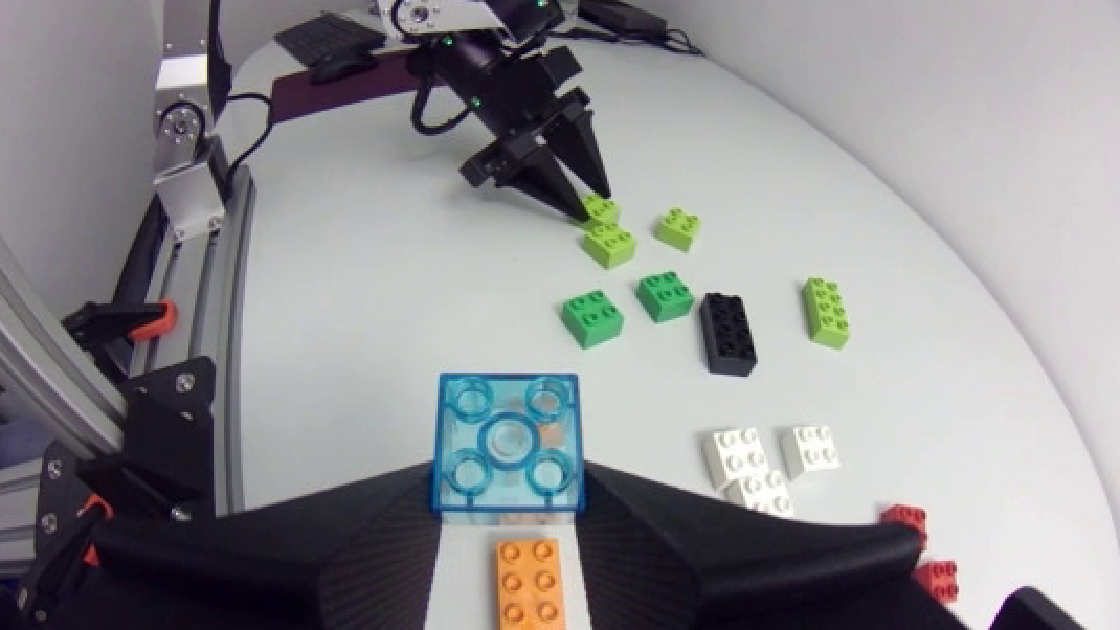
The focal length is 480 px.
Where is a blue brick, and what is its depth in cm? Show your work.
Pixel: (507, 438)
Edge pixels: (436, 442), (583, 442)
Span in pixels = 583 - 436 = 147 px
Physical span ~ 3.3 cm
Distance from the camera = focal length * physical span / span in pixels = 480 * 3.3 / 147 = 10.8 cm
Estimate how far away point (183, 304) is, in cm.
29.5
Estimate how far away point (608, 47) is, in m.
0.823
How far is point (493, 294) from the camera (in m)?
0.359
